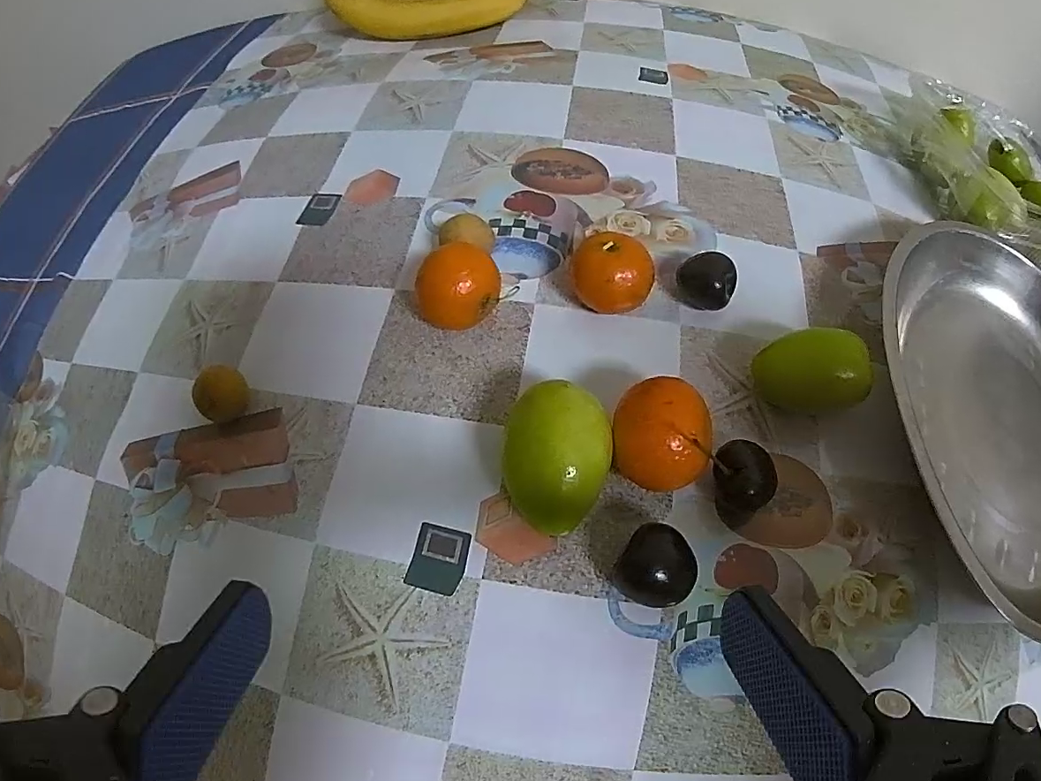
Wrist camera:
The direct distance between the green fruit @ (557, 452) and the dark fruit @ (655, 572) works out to 52 mm.
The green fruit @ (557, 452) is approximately 37 mm in width.
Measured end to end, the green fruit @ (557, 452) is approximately 53 mm.
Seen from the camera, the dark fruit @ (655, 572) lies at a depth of 171 mm.
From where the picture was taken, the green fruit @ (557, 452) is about 176 mm away.
